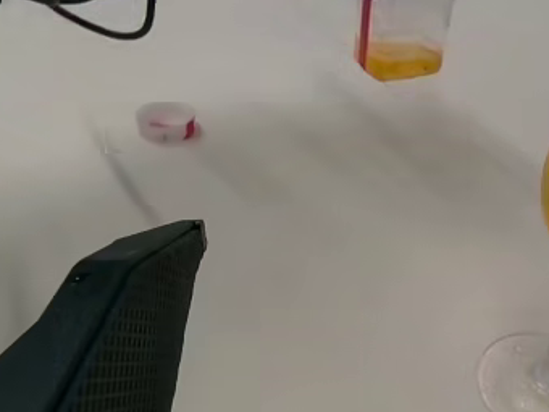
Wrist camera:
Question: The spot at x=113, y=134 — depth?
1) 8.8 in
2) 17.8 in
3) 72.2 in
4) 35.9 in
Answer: 2

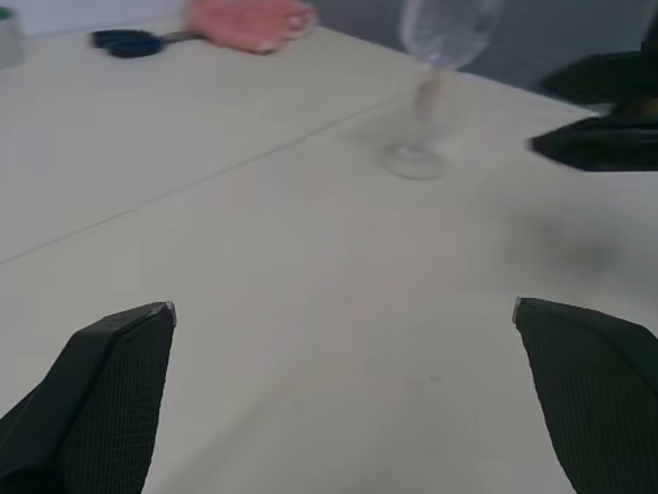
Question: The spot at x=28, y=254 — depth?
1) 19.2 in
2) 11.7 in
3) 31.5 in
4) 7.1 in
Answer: 2

